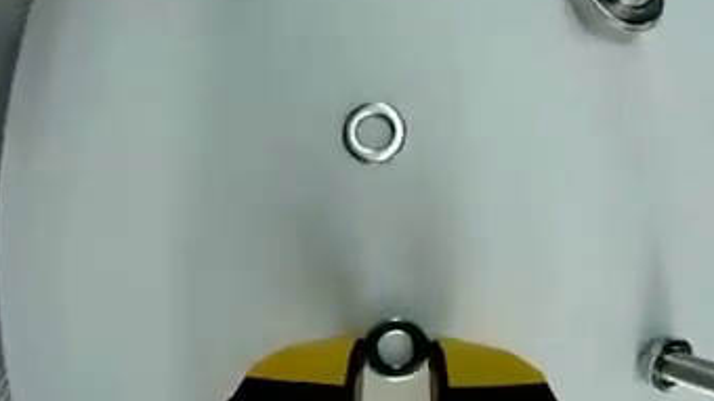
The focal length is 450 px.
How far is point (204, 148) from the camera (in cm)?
13.2
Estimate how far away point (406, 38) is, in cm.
14.0
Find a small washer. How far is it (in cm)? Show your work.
Pixel: (374, 156)
Edge pixels: (343, 133), (404, 133)
Apparent span = 404 - 343 = 61 px
Physical span: about 1.8 cm
Distance from the camera = focal length * physical span / apparent span = 450 * 1.8 / 61 = 13.3 cm
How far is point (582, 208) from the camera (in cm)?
12.8
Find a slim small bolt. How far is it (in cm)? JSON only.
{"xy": [673, 366], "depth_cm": 10.4}
